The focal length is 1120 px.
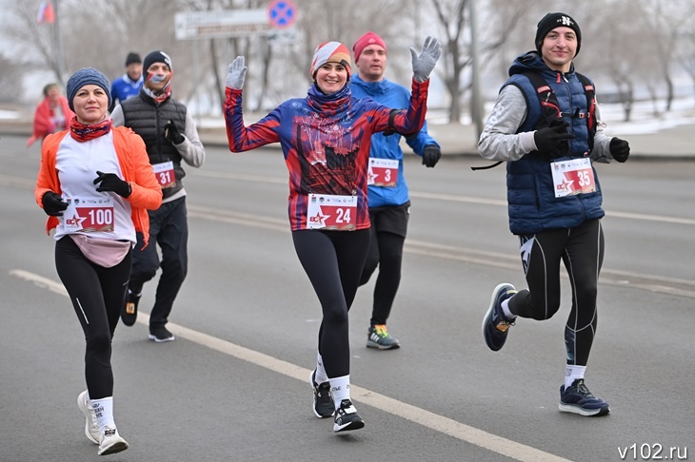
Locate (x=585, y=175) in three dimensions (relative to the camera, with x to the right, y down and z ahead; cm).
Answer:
(122, -29, 573)

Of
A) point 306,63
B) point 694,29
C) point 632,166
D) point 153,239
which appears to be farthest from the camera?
point 306,63

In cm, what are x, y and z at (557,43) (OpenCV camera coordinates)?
(107, -96, 568)

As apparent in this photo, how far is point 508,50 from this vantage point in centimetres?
5916

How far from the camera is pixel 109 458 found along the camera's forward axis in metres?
5.41

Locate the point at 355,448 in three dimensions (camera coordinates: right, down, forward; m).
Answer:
(0.04, 1.05, 5.40)

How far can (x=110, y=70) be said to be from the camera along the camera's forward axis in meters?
63.5

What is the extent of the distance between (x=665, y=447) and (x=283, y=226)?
30.2ft

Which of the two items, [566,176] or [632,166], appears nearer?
[566,176]

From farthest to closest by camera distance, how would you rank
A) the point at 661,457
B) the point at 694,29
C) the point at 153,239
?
the point at 694,29, the point at 153,239, the point at 661,457

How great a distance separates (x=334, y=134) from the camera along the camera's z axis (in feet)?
18.7

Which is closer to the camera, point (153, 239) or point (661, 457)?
point (661, 457)

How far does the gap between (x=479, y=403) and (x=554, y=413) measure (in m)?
0.44

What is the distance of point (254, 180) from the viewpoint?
20.5 m

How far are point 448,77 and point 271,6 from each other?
15344 millimetres

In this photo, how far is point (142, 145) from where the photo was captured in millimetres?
5754

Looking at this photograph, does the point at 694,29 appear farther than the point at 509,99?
Yes

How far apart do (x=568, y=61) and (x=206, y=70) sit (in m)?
71.9

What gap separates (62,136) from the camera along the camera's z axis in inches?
224

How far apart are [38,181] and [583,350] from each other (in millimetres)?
2949

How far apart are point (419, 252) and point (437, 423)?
5959 mm

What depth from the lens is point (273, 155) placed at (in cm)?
2756

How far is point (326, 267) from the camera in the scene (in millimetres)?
5590
